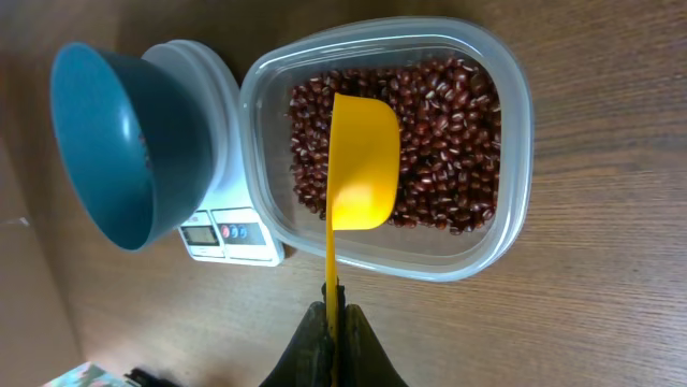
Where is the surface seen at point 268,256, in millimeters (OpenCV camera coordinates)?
(-67, 60, 327)

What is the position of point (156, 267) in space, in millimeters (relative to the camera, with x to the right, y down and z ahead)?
(-272, 110, 512)

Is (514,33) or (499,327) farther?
(499,327)

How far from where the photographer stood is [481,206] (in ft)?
0.59

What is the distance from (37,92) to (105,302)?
0.41 meters

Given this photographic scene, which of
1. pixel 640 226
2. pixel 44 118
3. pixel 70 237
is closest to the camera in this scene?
pixel 640 226

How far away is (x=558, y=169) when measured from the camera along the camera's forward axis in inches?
7.44

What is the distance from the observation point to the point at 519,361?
0.23 m

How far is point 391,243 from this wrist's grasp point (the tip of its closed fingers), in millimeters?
108

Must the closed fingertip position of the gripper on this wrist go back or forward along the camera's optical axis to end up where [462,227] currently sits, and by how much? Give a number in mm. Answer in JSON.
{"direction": "forward", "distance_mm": 93}

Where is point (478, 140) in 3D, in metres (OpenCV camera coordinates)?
(0.068, -0.026, 0.173)

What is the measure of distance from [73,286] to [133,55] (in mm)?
652

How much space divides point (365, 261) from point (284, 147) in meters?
0.10

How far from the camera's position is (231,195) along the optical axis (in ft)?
1.07

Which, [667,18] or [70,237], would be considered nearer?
[667,18]

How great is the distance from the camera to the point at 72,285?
0.79 m

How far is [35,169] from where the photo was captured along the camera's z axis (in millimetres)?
736

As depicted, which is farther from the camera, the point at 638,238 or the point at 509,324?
the point at 509,324

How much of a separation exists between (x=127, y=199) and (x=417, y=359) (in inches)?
12.31

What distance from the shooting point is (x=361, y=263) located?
0.632 feet

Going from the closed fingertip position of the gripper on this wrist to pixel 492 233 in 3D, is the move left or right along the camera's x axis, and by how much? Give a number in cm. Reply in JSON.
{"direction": "right", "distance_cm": 6.4}

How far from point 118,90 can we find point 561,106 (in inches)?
14.22

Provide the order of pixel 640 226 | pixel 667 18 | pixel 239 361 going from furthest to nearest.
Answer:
pixel 239 361
pixel 640 226
pixel 667 18

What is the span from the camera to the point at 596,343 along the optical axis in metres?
0.20

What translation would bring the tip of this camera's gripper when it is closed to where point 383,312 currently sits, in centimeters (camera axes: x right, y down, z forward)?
(3.6, 6.3, 19.0)

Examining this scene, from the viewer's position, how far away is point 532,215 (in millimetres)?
202

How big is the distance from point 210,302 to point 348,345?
1.396 feet
